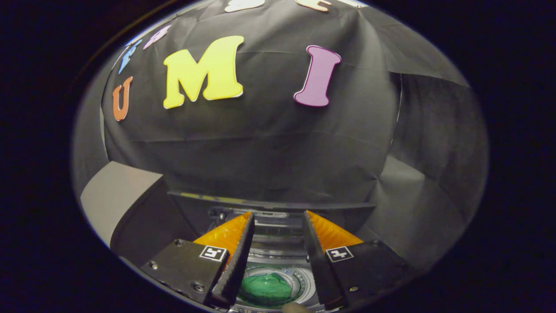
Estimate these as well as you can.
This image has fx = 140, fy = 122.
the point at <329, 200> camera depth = 69.8 cm
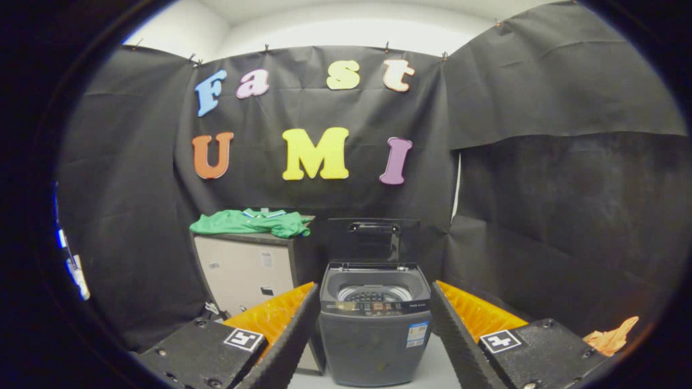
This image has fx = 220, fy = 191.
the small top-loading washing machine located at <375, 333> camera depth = 52.3 cm
